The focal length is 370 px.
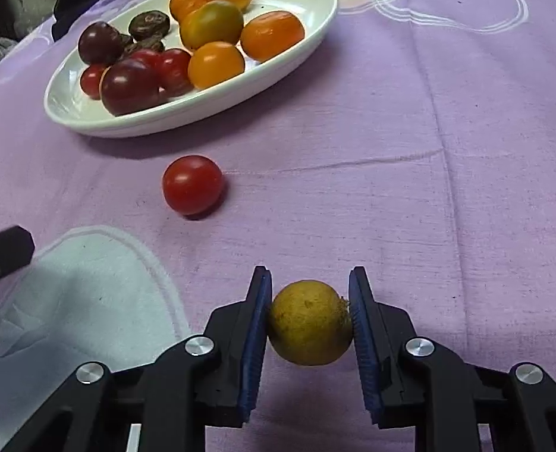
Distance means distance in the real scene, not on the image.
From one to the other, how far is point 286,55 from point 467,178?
121mm

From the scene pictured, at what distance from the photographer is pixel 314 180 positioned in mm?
185

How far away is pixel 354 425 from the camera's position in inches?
4.61

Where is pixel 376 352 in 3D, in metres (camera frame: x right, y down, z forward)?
(0.022, 0.030, 0.080)

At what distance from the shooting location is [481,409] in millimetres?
64

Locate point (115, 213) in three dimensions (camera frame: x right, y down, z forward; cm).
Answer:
(-9.5, -0.5, 20.0)

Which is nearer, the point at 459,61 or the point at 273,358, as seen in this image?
the point at 273,358

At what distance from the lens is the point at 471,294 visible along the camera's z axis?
13.2 centimetres

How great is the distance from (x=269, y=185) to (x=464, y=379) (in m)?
0.142

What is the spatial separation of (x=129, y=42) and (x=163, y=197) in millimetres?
197

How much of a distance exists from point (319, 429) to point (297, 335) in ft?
0.152

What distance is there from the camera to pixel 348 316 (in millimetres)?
109

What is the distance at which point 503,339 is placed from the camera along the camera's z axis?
4.61 inches

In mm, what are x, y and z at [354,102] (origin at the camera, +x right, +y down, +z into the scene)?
(46, -75, 211)

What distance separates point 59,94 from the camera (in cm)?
25.9

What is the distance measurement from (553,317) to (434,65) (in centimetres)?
17.7

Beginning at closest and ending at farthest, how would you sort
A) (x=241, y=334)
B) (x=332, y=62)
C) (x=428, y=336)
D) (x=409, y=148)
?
1. (x=241, y=334)
2. (x=428, y=336)
3. (x=409, y=148)
4. (x=332, y=62)

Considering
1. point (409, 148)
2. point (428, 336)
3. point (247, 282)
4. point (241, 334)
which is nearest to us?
point (241, 334)

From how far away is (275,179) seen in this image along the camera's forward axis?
19.1cm

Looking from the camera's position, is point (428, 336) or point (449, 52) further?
point (449, 52)

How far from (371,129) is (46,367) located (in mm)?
221

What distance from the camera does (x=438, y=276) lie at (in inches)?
5.53

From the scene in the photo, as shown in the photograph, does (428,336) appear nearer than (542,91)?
Yes
